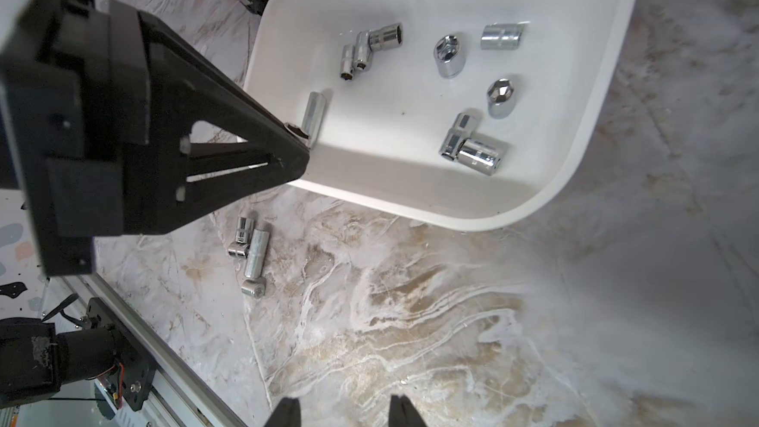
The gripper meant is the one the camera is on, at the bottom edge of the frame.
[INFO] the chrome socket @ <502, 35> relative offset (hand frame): Right: 110 mm / up: 121 mm / forward: 185 mm
